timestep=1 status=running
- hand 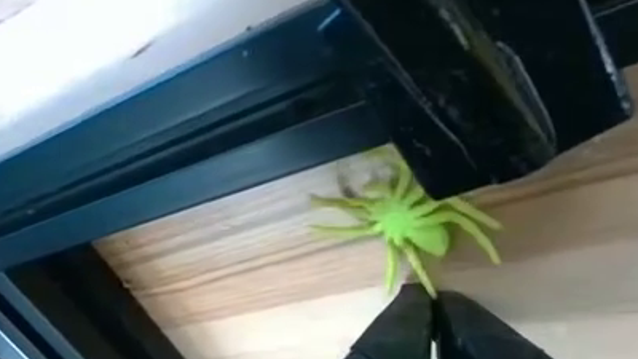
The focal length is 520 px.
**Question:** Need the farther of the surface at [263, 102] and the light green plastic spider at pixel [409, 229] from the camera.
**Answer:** the light green plastic spider at pixel [409, 229]

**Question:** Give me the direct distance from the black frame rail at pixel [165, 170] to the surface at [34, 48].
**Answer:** 1.0 inches

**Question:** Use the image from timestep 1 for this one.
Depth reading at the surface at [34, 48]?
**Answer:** 3.3 inches

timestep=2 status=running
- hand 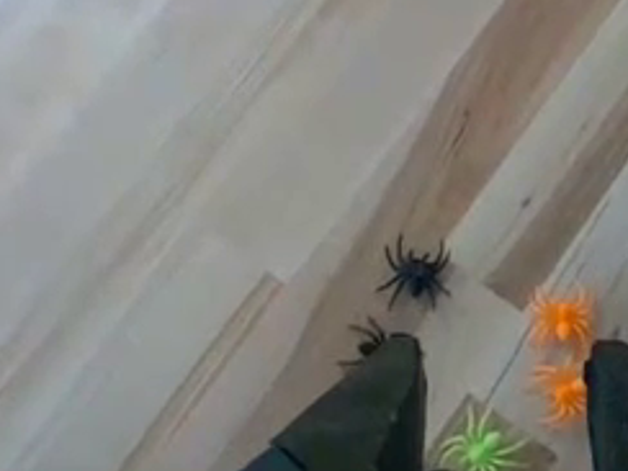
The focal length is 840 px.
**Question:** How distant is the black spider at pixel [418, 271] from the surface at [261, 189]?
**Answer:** 3.1 inches

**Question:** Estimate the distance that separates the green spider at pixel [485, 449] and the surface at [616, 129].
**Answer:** 5.8 inches

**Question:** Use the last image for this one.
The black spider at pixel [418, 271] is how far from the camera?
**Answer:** 13.8 inches

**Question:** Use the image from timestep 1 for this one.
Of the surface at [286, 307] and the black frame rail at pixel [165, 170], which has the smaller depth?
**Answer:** the black frame rail at pixel [165, 170]

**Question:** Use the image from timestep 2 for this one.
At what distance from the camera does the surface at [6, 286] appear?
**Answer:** 15.3 inches

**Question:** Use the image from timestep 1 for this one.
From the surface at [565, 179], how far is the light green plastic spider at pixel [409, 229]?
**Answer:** 1.1 inches

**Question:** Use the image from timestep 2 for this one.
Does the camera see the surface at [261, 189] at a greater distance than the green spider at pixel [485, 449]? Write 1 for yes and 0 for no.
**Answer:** 1

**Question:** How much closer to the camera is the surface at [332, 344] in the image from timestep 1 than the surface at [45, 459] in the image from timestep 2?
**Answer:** 9.7 inches

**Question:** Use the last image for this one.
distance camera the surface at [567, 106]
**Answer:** 14.0 inches

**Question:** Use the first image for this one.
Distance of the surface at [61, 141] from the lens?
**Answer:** 3.3 inches

